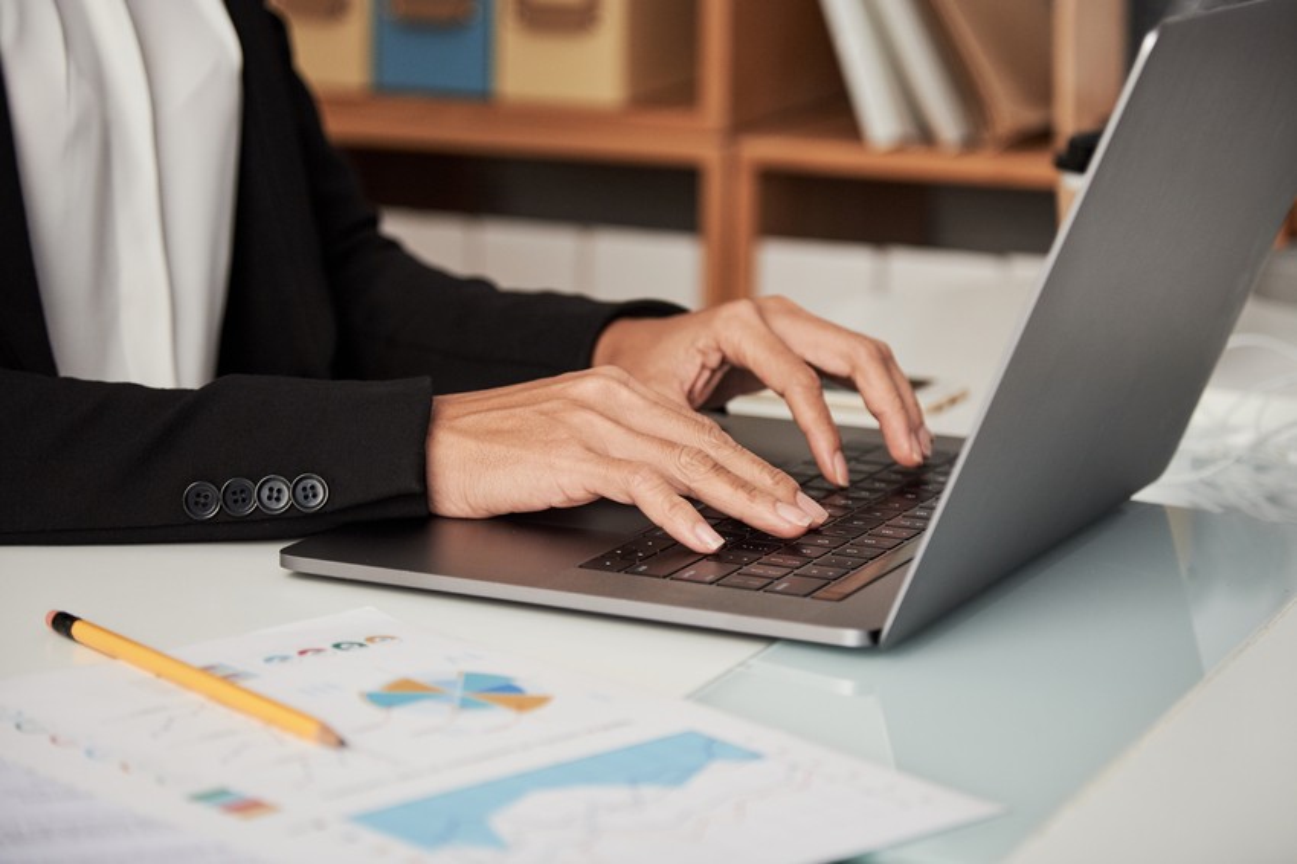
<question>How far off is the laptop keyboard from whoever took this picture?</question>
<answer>115.7 centimeters</answer>
